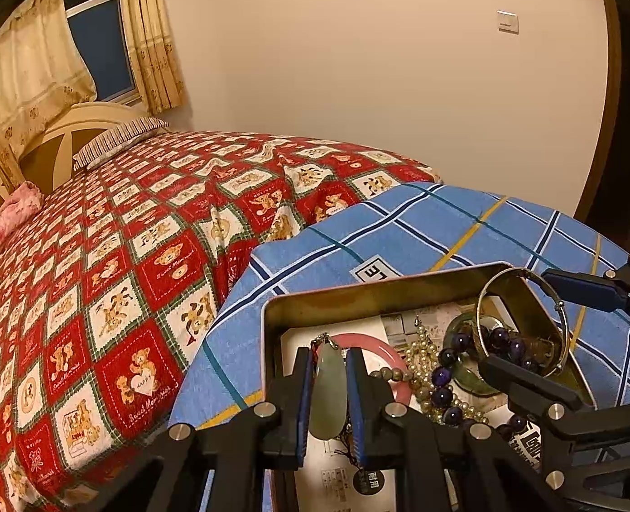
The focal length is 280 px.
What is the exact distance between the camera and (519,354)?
0.13m

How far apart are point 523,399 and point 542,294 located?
19.0cm

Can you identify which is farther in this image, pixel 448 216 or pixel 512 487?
pixel 448 216

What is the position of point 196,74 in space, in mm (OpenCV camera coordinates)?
(-921, -1427, 1685)

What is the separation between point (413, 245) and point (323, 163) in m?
0.25

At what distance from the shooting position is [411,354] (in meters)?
0.18

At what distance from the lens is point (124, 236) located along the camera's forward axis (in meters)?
0.39

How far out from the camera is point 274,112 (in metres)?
1.77

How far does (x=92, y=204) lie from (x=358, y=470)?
90.9 cm

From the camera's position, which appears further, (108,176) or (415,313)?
(108,176)

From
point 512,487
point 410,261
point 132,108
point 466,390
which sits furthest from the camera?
point 132,108

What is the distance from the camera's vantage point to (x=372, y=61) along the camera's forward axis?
111.2 cm

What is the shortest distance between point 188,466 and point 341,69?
5.286 feet

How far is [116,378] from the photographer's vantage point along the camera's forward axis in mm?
201

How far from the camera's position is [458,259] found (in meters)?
0.25

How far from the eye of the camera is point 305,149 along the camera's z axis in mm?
561

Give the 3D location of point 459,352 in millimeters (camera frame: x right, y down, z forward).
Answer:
(95, 61, 156)

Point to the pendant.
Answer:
(328, 394)
